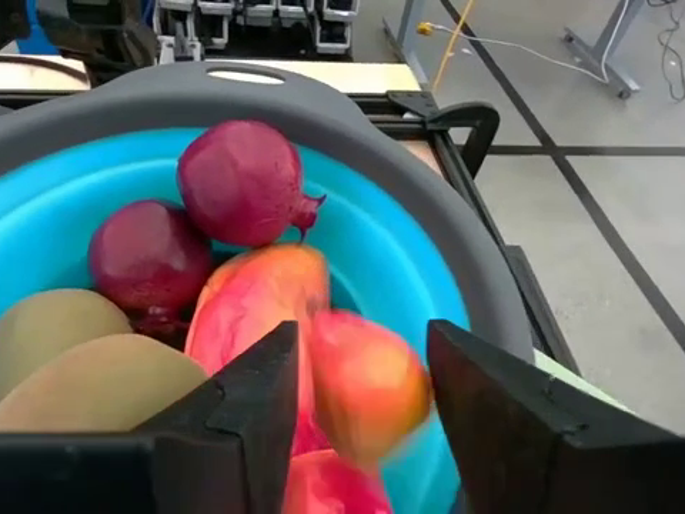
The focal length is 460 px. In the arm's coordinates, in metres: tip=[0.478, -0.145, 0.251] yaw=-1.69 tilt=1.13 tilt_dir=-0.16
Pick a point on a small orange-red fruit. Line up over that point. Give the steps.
Small orange-red fruit: pixel (361, 384)
Going straight down, the gripper lands at: (362, 339)
Error right in the picture ~ -0.002 m
Error up in the picture ~ -0.016 m
Picture right, in the arm's axes = (cos(yaw), sin(yaw)) = (cos(-1.69), sin(-1.69)) = (-0.119, -0.993)
Picture up, in the arm's axes = (-sin(yaw), cos(yaw)) = (0.993, -0.119)
Move = error right * picture right + error up * picture up = -0.002 * (-0.119, -0.993) + (-0.016) * (0.993, -0.119) = (-0.016, 0.004) m
New position = tip + move = (0.478, -0.145) + (-0.016, 0.004) = (0.462, -0.141) m
Length of the move = sqrt((-0.016)**2 + 0.004**2) = 0.016 m
Lined up before moving (within 0.02 m)? 0.016 < 0.02, so yes
